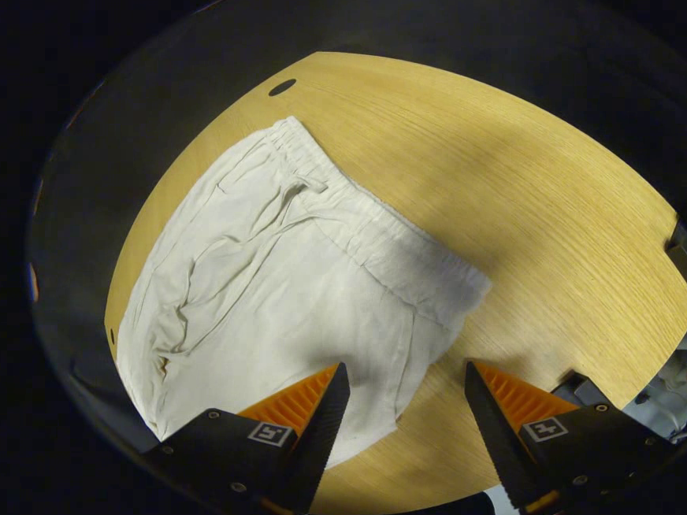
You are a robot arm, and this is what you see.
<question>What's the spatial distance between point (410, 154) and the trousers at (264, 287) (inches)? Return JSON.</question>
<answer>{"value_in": 6.9}</answer>
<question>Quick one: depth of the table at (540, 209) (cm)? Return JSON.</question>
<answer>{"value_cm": 13.9}</answer>
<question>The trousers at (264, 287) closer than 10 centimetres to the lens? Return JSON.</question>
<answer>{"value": false}</answer>
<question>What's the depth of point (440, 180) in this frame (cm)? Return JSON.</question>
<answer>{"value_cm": 17.7}</answer>
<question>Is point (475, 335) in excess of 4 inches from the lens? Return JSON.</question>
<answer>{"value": true}</answer>
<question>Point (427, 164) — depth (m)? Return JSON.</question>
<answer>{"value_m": 0.186}</answer>
